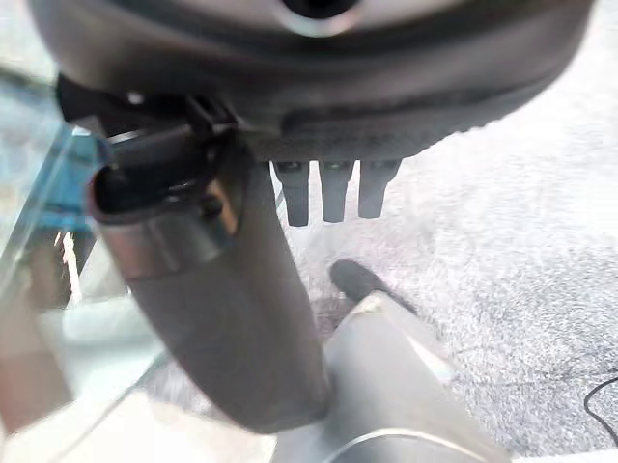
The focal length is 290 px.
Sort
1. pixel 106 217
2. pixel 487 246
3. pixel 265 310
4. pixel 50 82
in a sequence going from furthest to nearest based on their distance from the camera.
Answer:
pixel 487 246 → pixel 50 82 → pixel 265 310 → pixel 106 217

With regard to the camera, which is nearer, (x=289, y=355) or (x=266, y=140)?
(x=266, y=140)

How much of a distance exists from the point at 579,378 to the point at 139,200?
0.73 meters

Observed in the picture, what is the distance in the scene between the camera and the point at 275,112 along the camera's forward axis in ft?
0.19

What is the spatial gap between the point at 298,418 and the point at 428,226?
1.717 ft

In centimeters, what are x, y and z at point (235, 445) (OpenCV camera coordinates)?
(-15.0, 43.5, 62.7)

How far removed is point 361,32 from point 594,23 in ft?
2.63

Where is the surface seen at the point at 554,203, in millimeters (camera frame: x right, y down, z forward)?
(444, -67, 523)

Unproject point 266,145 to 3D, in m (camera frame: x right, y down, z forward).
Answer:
(-0.009, -0.023, 0.069)

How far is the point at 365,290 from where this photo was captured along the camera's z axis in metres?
0.59

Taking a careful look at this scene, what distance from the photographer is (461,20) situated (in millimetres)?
42

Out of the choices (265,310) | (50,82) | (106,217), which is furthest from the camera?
(50,82)

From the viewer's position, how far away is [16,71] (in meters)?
0.38

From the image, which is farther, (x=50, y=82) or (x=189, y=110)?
(x=50, y=82)

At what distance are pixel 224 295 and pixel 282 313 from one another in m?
0.02

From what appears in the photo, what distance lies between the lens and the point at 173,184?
2.38 inches

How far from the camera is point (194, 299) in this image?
65 mm

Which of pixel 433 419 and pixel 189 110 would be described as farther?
pixel 433 419

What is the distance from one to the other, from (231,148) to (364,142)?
0.03m

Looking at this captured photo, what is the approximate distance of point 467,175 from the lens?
55.2cm

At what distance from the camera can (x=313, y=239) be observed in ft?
2.02

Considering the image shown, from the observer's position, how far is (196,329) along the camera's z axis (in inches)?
2.77

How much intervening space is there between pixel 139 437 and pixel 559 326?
90.2 cm
